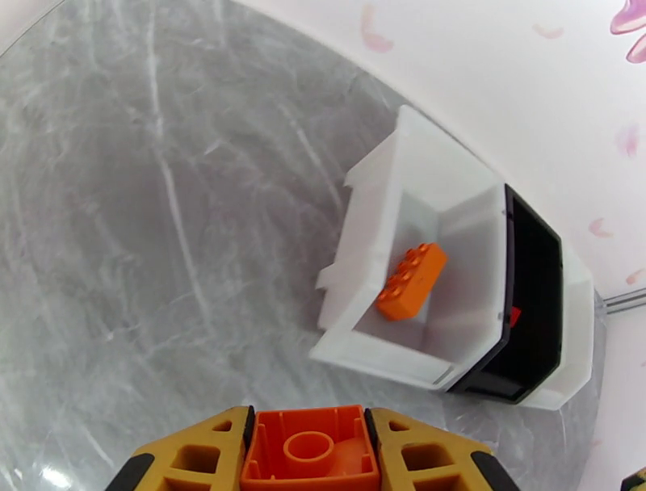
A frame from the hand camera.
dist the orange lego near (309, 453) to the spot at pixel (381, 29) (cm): 38.9
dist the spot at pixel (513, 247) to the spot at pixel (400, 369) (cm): 13.5
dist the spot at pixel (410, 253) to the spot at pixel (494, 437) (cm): 23.8
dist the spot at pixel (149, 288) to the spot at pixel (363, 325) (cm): 15.7
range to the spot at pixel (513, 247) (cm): 24.0
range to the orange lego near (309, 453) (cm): 7.9
